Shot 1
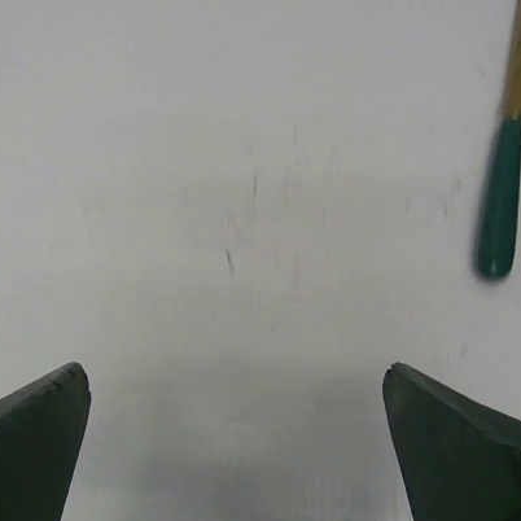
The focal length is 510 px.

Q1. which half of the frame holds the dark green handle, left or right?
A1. right

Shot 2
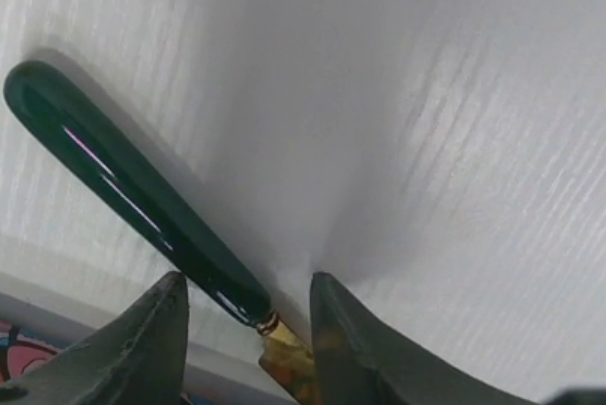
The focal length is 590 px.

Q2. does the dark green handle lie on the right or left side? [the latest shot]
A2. left

